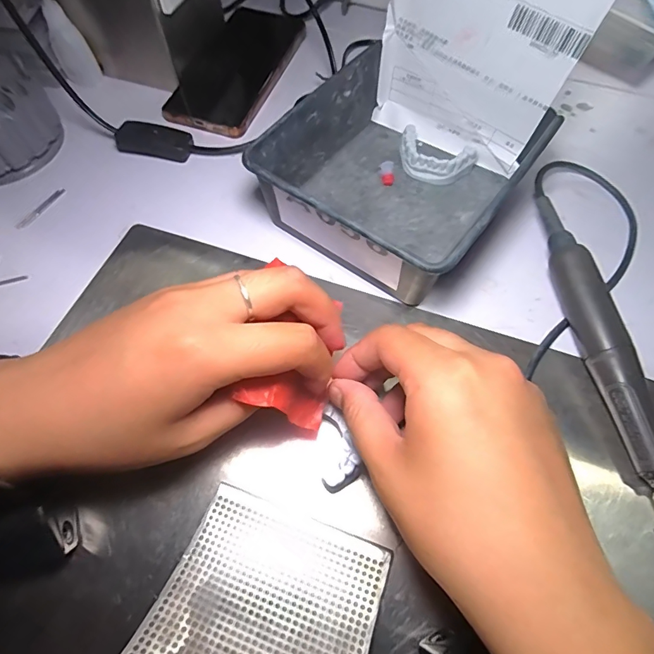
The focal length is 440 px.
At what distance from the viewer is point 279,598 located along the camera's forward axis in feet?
0.703

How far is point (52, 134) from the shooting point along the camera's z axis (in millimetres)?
371

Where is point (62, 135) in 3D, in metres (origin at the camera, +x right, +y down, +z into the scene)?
(-0.229, -0.166, 0.382)

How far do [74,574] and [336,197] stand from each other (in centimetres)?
29.5

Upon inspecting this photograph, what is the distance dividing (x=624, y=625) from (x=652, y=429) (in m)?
0.136

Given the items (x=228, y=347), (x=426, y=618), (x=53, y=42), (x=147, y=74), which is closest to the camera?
(x=228, y=347)

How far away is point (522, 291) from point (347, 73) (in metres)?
0.206

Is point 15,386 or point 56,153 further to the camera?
point 56,153

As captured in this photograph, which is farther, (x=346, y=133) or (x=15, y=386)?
(x=346, y=133)

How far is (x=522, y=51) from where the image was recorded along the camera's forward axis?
0.980ft

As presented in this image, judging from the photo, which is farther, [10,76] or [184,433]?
[10,76]

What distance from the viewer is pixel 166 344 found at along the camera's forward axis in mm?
185

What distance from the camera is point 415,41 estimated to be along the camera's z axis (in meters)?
0.336

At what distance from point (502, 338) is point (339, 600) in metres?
0.186

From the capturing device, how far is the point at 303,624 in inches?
8.15

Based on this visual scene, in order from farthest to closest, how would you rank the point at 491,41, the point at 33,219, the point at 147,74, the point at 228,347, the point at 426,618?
the point at 147,74, the point at 33,219, the point at 491,41, the point at 426,618, the point at 228,347

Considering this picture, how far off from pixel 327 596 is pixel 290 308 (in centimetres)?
14.3

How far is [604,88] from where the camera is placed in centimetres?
41.6

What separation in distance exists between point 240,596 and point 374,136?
1.157ft

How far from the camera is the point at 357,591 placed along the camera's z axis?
21.9 cm

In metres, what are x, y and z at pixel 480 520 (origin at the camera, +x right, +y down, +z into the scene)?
(0.055, 0.069, 0.158)

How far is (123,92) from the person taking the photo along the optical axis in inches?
16.93

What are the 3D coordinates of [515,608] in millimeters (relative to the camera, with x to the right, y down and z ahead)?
(63, 95, 149)
